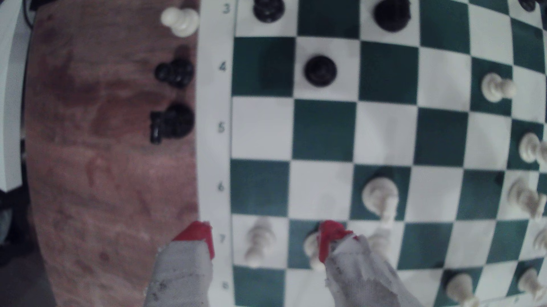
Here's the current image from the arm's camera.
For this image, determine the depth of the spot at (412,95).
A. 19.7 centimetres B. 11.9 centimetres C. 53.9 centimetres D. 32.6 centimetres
A
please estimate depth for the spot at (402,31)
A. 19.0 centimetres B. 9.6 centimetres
A
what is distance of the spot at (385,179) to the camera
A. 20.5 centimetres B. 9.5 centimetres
A
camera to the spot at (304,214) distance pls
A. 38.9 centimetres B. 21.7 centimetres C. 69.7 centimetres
B
